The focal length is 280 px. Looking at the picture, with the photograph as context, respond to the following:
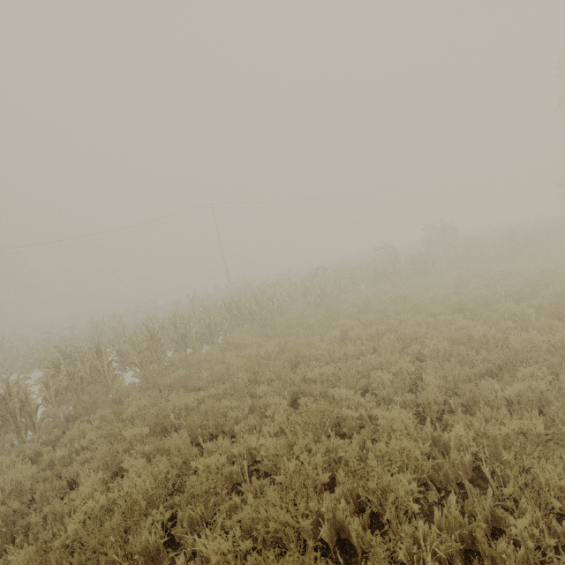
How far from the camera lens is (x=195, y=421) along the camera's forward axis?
5.54 meters

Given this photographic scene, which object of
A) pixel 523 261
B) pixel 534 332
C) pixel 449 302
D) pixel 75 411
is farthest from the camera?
pixel 523 261

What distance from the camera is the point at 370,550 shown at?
299cm

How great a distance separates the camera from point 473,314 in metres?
8.35

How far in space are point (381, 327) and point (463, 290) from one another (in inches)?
215

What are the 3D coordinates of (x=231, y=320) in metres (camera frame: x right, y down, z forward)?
(-2.58, 1.95, 14.38)

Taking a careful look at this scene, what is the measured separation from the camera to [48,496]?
15.4 ft

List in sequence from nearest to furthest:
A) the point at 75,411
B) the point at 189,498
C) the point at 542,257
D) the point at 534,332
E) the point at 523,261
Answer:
the point at 189,498 → the point at 534,332 → the point at 75,411 → the point at 542,257 → the point at 523,261

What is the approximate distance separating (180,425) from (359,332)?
215 inches

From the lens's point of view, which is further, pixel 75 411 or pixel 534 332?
pixel 75 411

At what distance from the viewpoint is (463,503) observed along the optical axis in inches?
126

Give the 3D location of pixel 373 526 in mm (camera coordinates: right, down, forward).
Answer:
(1054, 2815, 3258)

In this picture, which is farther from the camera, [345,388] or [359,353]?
[359,353]

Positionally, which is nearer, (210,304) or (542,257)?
(542,257)

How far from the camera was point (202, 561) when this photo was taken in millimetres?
3146

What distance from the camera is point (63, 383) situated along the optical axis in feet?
27.3

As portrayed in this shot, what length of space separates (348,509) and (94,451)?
5.27 meters

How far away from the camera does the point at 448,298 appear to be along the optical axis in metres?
11.2

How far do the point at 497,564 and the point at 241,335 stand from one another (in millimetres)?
9198

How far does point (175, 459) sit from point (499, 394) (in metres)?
5.52

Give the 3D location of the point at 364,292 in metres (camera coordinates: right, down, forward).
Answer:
(4.65, 0.58, 16.08)

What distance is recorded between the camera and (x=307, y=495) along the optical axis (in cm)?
362

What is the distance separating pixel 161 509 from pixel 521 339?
722 cm
